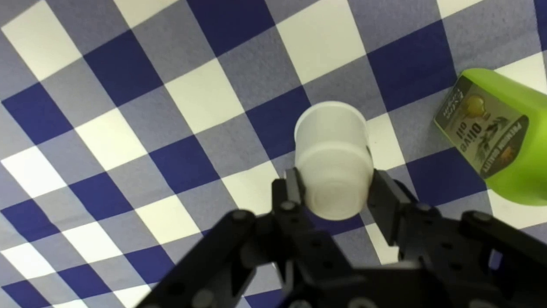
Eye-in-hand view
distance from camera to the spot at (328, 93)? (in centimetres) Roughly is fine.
~21 cm.
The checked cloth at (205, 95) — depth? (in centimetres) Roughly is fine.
~23 cm.
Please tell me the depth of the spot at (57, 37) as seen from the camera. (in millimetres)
~223 mm.
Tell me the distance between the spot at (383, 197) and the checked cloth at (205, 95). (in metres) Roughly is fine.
~0.14 m.
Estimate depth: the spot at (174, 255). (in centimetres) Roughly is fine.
~30 cm.
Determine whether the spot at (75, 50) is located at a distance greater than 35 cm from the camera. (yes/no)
No.
